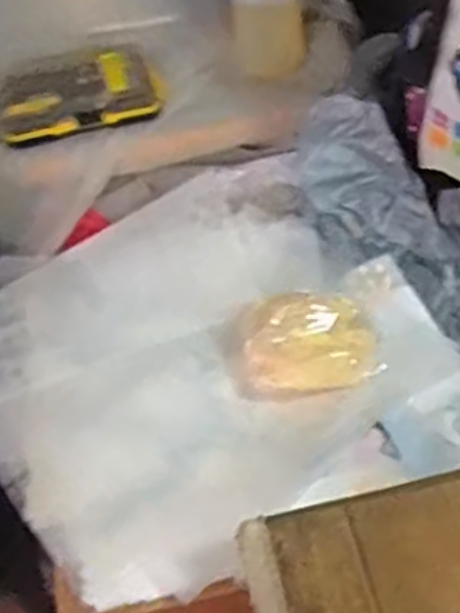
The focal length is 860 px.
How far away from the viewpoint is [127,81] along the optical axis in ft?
3.62

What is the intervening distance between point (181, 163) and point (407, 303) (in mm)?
361

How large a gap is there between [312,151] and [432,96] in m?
0.16

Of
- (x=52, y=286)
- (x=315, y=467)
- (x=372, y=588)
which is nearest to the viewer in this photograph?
(x=372, y=588)

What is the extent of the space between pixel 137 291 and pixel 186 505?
0.856 ft

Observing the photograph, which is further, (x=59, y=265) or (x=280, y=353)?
(x=59, y=265)

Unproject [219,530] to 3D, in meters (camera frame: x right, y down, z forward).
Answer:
(-0.010, 0.228, 0.871)

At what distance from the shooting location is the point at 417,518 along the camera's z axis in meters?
0.79

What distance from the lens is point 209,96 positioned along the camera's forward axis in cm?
110.3

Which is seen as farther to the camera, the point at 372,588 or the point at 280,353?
the point at 280,353

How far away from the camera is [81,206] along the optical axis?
1.10m

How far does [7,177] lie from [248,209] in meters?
0.30

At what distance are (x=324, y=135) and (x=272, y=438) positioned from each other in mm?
358

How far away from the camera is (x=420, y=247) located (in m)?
1.04

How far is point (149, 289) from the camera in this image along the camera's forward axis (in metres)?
1.01

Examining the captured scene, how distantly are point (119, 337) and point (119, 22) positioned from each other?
41.2 centimetres

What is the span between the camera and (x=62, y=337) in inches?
39.90

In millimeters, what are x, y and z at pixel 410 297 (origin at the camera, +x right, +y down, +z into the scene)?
(215, -11, 1009)

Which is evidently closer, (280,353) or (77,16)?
(280,353)

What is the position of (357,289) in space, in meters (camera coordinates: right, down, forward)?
(0.153, -0.020, 1.024)

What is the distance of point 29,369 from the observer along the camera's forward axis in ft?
3.29

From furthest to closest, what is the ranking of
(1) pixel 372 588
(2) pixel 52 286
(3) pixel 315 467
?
(2) pixel 52 286, (3) pixel 315 467, (1) pixel 372 588

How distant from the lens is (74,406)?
96.6 cm
